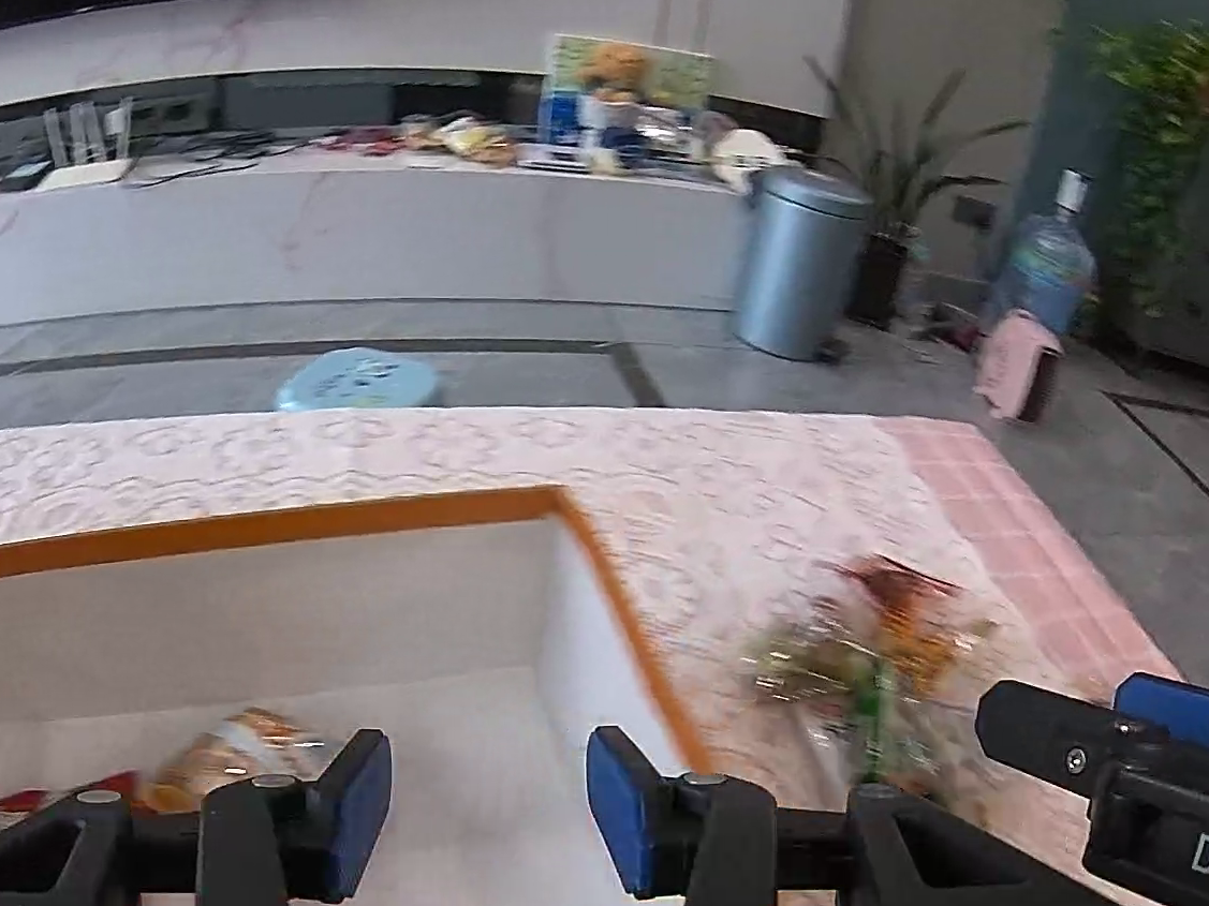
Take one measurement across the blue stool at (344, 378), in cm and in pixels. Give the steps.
Actual size ≈ 22.5 cm
Edge pixels: (282, 380), (439, 376)
Size in pixels = √((439 - 282)² + (380 - 376)²) = 157 px
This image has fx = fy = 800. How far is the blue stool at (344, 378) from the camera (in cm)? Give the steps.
Distance = focal length · actual size / size in pixels = 800 · 22.5 / 157 = 114.6 cm
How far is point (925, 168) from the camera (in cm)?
164.7
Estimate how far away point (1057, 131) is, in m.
1.70
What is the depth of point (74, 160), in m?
1.48
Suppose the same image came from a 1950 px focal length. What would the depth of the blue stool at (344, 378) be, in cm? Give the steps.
Distance = focal length · actual size / size in pixels = 1950 · 22.5 / 157 = 279.5 cm
